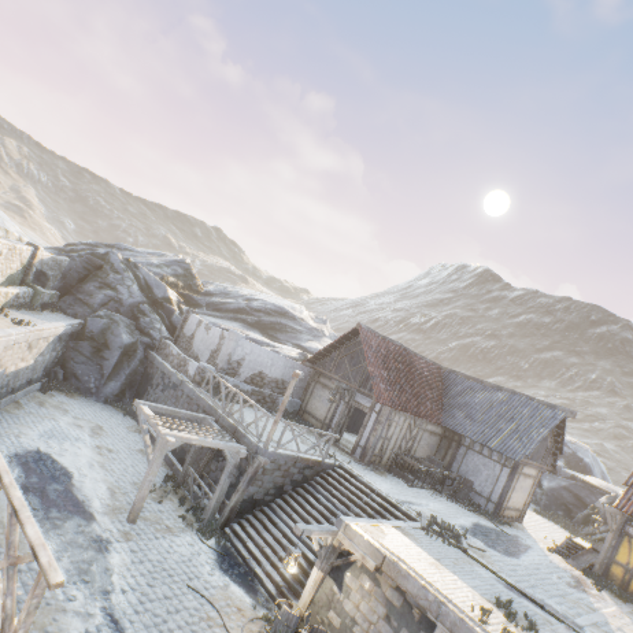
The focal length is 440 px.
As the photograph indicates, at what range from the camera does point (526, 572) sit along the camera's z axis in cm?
1376

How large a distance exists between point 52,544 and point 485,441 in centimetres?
1765

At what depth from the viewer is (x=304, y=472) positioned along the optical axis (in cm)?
1683

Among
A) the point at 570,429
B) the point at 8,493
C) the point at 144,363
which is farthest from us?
the point at 570,429

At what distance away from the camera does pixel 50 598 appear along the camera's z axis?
9.20m

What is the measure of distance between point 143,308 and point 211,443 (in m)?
15.9

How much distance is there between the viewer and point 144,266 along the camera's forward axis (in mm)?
33164

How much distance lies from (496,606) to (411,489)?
8448 millimetres

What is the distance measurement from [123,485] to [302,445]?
6978mm

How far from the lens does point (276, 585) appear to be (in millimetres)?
12675

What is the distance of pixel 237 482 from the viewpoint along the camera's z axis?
15636 millimetres

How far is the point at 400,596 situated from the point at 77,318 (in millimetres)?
23826

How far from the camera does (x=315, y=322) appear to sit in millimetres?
42005

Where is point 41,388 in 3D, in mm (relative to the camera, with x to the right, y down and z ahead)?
(-13633, 3668, 21657)

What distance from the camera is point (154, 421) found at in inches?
566

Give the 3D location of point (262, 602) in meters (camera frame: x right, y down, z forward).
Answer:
(-1.57, 8.29, 12.01)

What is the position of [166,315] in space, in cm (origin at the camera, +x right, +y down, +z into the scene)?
(-979, 10, 2884)

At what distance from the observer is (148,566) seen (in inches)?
456

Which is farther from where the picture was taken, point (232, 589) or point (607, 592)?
point (607, 592)

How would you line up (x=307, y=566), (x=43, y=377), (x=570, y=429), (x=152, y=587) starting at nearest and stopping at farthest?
(x=152, y=587) → (x=307, y=566) → (x=43, y=377) → (x=570, y=429)

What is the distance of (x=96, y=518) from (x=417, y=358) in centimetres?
1729

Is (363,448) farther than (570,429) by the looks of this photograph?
No

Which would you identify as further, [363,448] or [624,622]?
[363,448]
